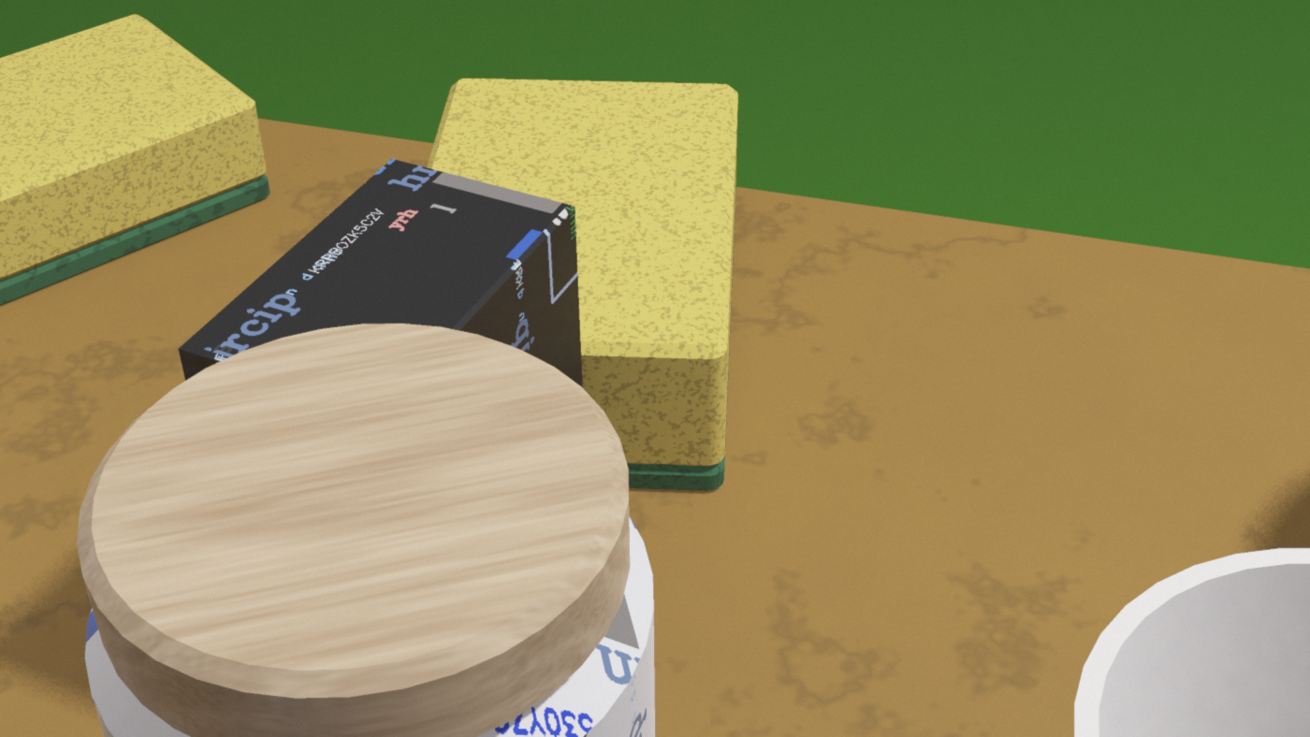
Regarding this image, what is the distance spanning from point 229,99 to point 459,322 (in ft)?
0.613

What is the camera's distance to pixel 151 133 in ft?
1.391

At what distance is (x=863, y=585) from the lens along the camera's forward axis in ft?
1.126

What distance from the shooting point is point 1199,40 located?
85.12 inches

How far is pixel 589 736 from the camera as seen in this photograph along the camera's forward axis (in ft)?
0.655

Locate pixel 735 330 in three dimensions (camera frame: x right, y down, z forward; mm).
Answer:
(19, -9, 409)

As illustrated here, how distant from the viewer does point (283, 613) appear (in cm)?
18.7

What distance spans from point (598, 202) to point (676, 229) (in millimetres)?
20

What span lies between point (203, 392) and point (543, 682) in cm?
5.9

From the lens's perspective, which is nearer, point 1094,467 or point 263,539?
point 263,539

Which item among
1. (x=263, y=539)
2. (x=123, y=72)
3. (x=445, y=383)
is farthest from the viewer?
(x=123, y=72)

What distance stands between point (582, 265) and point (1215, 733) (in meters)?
0.164

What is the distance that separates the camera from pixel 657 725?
1.037 ft

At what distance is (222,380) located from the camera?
21.8cm

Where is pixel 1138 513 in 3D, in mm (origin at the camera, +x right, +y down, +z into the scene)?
(99, 30, 359)

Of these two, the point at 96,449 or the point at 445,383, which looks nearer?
the point at 445,383

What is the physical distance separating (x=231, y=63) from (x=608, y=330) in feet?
6.218

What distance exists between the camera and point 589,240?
371 millimetres

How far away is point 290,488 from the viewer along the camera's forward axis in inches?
7.96

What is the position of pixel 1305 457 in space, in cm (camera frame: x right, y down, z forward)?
(13.8, 1.9, 37.2)

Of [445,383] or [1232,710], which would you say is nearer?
[445,383]

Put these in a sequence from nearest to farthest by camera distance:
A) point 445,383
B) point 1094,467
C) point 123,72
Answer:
point 445,383 → point 1094,467 → point 123,72

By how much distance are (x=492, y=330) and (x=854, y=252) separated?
0.548 feet
